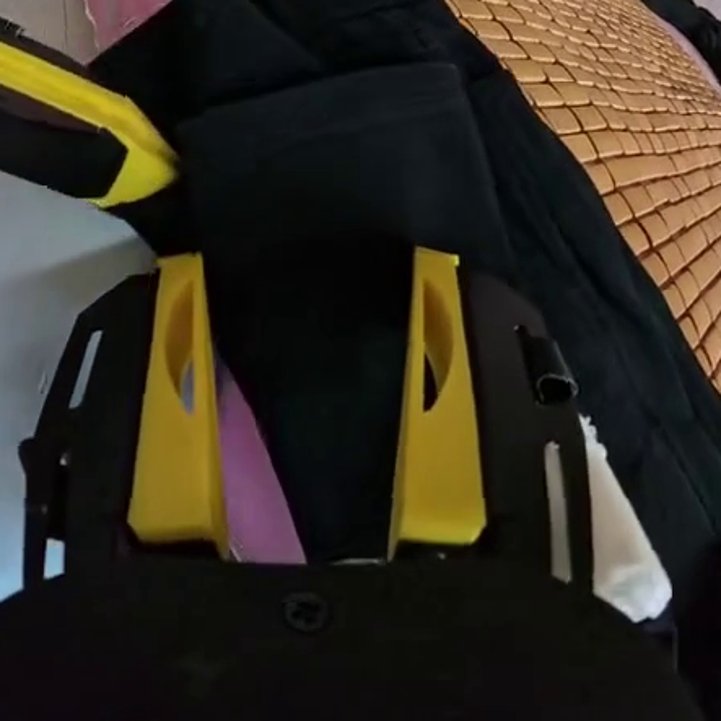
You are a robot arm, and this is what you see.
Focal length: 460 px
The estimated depth of the spot at pixel (546, 4) from the camera is 16 in.
Of the spot at pixel (485, 503) and the spot at pixel (699, 241), nearest the camera position is the spot at pixel (485, 503).
The estimated distance from the spot at pixel (546, 4) to the spot at pixel (664, 212) is 12 in.
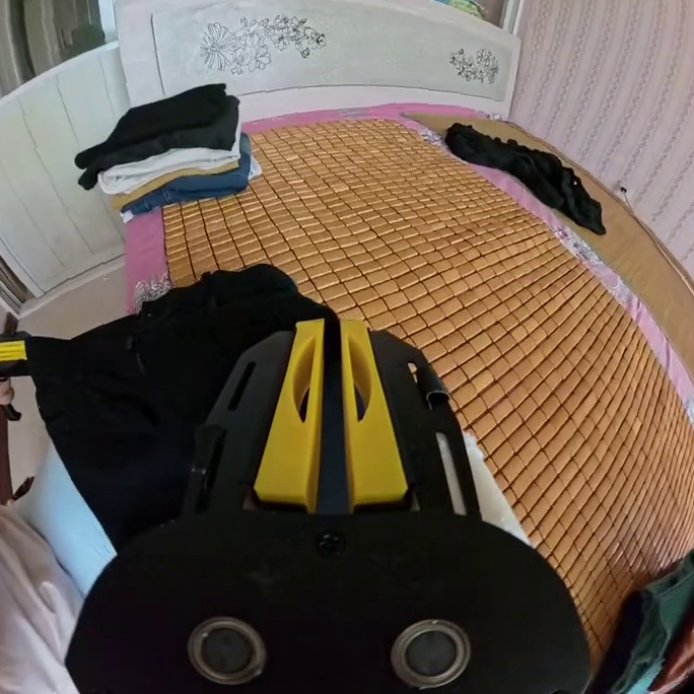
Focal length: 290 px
The estimated depth of the spot at pixel (515, 420) from the camera is 15 in.
Of the spot at pixel (437, 217) and the spot at pixel (269, 258), nearest the camera position is the spot at pixel (269, 258).
The estimated distance from the spot at pixel (232, 501) to the spot at pixel (187, 222) is 25 in.
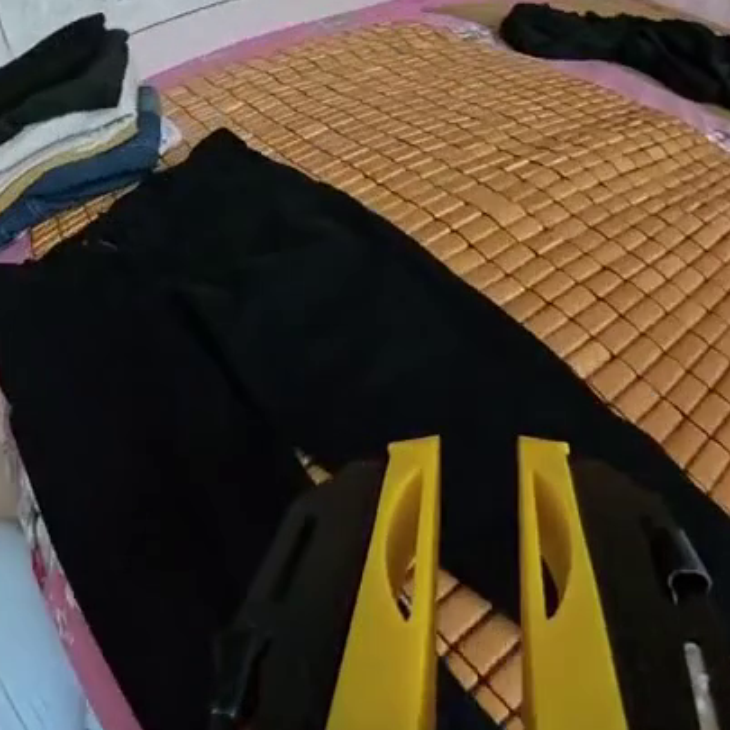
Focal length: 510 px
The estimated depth of the spot at pixel (145, 67) from the camera is 40 in.
Of the spot at pixel (148, 78) and the spot at pixel (265, 523), nearest the camera position is the spot at pixel (265, 523).
The estimated distance from the spot at pixel (265, 523) to the spot at pixel (148, 78) is 44 in.
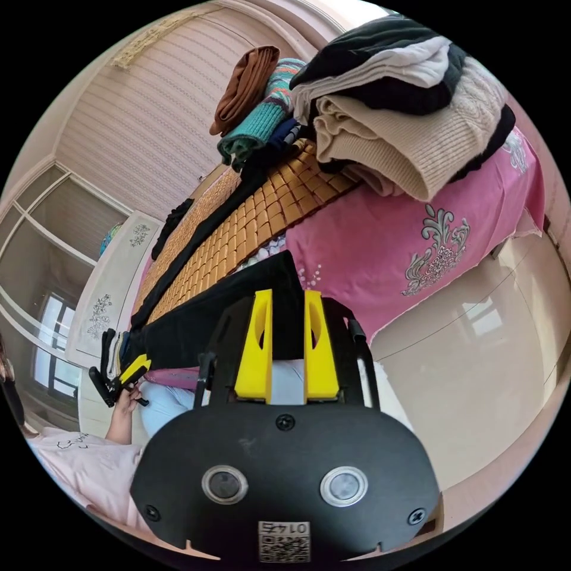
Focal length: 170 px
The estimated depth of the spot at pixel (380, 344) from the camera is 23 in.
Of the spot at pixel (387, 154) and the spot at pixel (415, 329), nearest the camera position is the spot at pixel (387, 154).
The estimated distance from the spot at pixel (176, 169) to the spot at pixel (147, 273) is 53 in.
